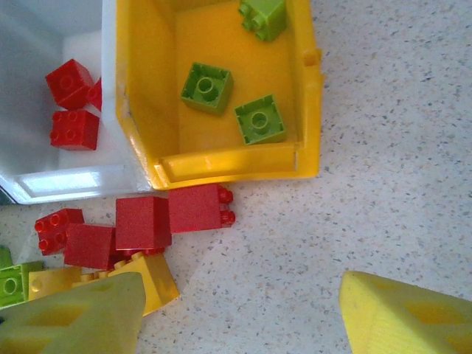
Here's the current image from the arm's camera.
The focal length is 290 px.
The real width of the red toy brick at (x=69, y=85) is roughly 4 cm.
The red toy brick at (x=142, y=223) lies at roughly 21 cm from the camera.
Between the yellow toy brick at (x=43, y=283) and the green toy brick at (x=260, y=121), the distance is 21 cm.
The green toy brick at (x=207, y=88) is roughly 4 cm across.
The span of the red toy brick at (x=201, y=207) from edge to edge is 4 cm.
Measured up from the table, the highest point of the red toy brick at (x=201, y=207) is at 3 cm.
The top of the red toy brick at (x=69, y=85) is 3 cm above the table.
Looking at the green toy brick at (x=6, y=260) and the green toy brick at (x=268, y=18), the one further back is the green toy brick at (x=6, y=260).
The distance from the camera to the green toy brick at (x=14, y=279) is 24 cm.
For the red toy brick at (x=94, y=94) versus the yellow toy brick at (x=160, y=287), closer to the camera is the yellow toy brick.
